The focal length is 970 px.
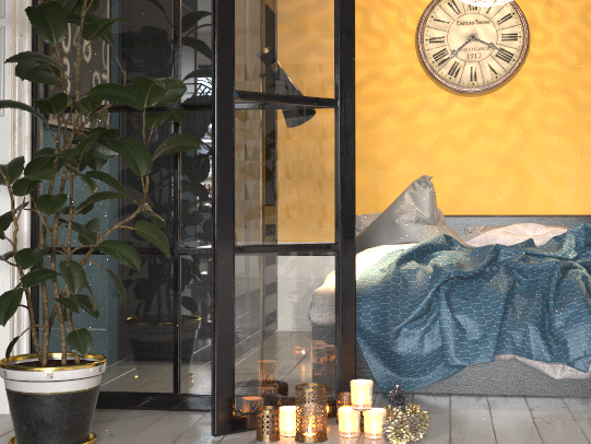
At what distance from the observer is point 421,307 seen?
4.10 metres

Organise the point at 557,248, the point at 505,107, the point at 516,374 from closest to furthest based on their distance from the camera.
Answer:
the point at 516,374
the point at 557,248
the point at 505,107

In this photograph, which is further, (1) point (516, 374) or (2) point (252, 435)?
(1) point (516, 374)

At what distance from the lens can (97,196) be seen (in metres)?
3.25

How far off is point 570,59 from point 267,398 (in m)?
3.68

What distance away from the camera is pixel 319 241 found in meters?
3.68

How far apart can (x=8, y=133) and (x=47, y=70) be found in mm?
390

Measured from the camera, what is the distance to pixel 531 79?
6255 mm

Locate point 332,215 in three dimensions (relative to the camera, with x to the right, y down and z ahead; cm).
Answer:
(14, -2, 372)

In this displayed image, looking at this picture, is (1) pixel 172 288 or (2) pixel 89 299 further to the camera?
(1) pixel 172 288

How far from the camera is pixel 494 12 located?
625 centimetres

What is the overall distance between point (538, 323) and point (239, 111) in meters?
1.59

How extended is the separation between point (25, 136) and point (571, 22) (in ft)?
12.5

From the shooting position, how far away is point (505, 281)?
4.25 metres

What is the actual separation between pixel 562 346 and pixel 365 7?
3.16m

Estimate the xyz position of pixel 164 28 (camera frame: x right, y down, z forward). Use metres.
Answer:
(-0.53, -0.78, 3.89)

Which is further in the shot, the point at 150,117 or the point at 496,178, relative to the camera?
the point at 496,178

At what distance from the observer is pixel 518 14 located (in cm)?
622

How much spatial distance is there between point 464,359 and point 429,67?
2.78 meters

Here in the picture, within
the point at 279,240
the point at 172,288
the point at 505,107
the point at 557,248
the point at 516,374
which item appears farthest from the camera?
the point at 505,107

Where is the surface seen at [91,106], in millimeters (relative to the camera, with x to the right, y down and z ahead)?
(-766, -433, 3616)

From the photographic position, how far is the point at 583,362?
3.99m

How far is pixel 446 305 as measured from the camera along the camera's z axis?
410 cm
